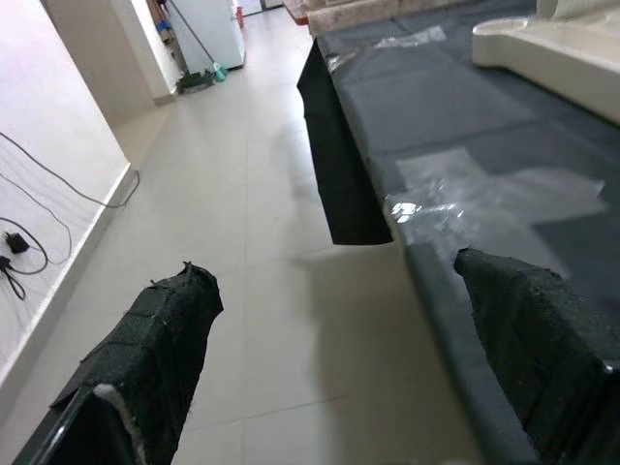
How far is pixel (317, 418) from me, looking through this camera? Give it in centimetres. 84.9 cm
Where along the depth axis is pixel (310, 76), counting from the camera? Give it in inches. 30.5 in
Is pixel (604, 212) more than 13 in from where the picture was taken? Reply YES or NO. NO
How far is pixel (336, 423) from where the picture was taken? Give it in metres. 0.834 m
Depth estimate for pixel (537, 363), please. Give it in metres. 0.072 m
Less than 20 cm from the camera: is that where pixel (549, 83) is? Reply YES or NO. NO
